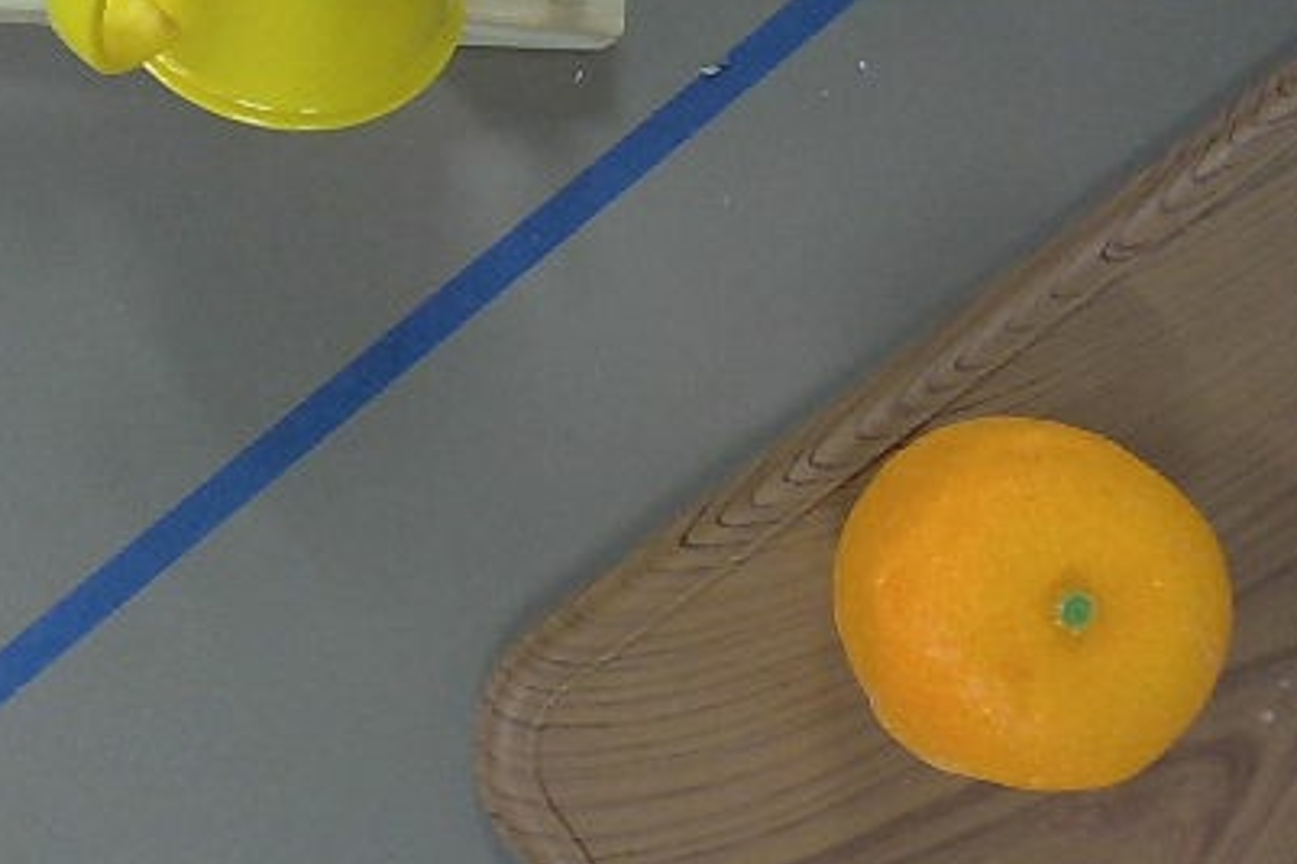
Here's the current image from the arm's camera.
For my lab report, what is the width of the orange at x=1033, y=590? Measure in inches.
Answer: The width of the orange at x=1033, y=590 is 2.9 inches.
